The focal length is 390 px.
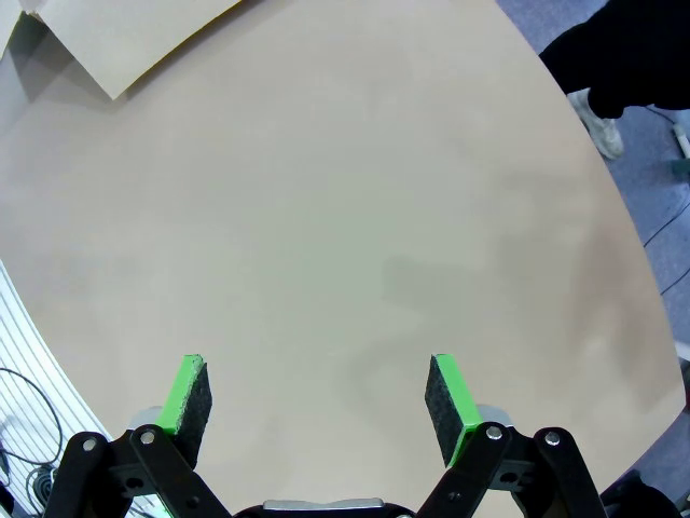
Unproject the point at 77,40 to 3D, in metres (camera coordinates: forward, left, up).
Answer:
(0.226, 0.221, 0.187)

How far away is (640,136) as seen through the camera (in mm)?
1210

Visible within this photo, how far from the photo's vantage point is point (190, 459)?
3.95 inches

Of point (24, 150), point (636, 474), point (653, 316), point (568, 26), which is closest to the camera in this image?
point (24, 150)

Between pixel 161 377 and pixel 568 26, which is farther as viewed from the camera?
pixel 568 26

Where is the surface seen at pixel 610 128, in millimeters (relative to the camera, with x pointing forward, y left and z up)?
(1095, -939, 490)

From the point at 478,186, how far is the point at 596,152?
0.484 ft

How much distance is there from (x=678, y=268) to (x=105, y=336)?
195.9 cm

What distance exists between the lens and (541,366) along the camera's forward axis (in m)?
0.354

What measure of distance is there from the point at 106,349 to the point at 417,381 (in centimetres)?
31.0

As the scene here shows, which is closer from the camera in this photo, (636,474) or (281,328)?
(281,328)

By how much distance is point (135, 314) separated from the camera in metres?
0.333

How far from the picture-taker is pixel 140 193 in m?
0.321

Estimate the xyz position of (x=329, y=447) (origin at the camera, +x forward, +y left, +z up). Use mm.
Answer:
(354, 16, -176)

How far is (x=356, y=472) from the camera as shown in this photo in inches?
14.12

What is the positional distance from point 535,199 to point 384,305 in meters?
0.175

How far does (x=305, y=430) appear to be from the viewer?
35.2cm

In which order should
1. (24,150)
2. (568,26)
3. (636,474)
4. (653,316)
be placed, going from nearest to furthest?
(24,150), (653,316), (568,26), (636,474)

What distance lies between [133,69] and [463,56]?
299 mm

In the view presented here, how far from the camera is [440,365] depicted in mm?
128

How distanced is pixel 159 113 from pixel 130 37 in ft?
0.256

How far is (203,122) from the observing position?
1.014 ft
